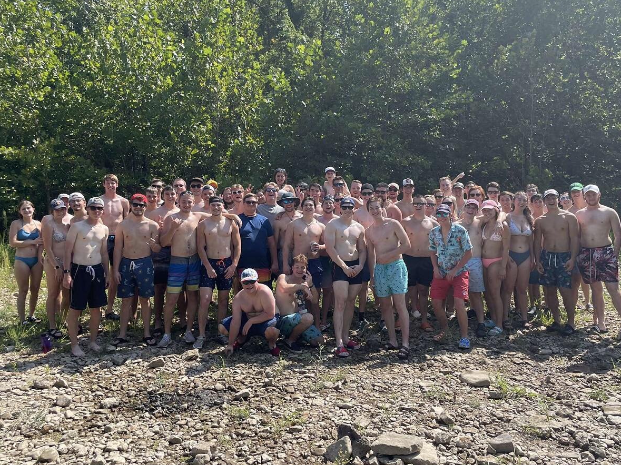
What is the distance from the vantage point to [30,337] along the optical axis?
7.44 m

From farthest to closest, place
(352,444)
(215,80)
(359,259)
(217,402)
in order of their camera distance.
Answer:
1. (215,80)
2. (359,259)
3. (217,402)
4. (352,444)

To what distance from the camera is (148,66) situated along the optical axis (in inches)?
556

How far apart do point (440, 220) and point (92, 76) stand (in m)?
11.4

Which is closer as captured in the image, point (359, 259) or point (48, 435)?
point (48, 435)

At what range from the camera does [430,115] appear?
1516 centimetres

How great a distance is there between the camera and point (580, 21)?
15.6 m

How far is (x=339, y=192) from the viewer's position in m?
8.70

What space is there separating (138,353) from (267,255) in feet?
7.13

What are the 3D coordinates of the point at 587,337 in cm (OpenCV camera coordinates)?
(386, 146, 734)

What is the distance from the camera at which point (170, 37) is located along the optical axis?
48.3 feet

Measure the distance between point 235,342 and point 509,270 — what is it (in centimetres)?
411

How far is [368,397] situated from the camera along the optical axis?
18.4 ft

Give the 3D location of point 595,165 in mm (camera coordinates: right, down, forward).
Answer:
(9325, -2196, 17009)

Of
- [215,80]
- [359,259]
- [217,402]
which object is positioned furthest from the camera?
[215,80]

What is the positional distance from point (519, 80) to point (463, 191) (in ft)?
29.4

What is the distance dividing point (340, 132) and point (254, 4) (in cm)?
1519

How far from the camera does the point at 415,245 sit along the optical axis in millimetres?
7630

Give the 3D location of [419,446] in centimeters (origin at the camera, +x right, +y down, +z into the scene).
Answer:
(94, 186, 458)

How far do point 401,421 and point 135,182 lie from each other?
11.9 meters

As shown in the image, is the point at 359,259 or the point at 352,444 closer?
the point at 352,444

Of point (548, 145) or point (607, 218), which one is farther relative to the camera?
point (548, 145)

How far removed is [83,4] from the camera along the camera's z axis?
20643 mm
